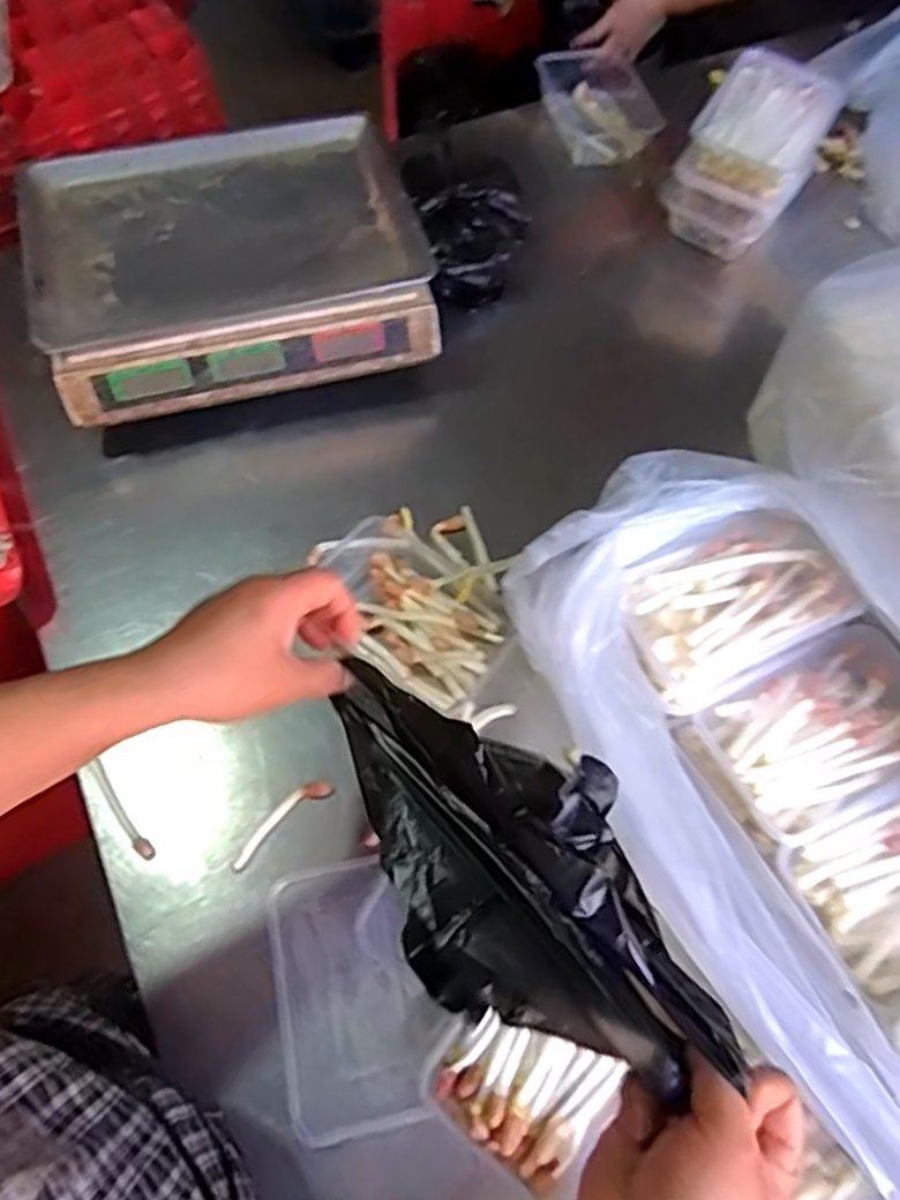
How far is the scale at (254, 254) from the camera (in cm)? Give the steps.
Edges: (24, 305), (427, 237)
Actual size ≈ 39.8 cm
Size in the image = √((427 - 24)² + (305 - 237)²) = 409 px
Focal length ≈ 810 px
Distance from the camera = focal length · actual size / size in the image = 810 · 39.8 / 409 = 78.8 cm
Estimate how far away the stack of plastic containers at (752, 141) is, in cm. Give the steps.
Edges: (795, 61), (701, 250)
Actual size ≈ 22.5 cm
Size in the image = √((795 - 701)² + (250 - 61)²) = 211 px
Distance from the camera = focal length · actual size / size in the image = 810 · 22.5 / 211 = 86.4 cm
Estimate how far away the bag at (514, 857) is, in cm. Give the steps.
Edges: (348, 656), (743, 1092)
Actual size ≈ 29.5 cm
Size in the image = √((743 - 348)² + (1092 - 656)²) = 588 px
Distance from the camera = focal length · actual size / size in the image = 810 · 29.5 / 588 = 40.6 cm
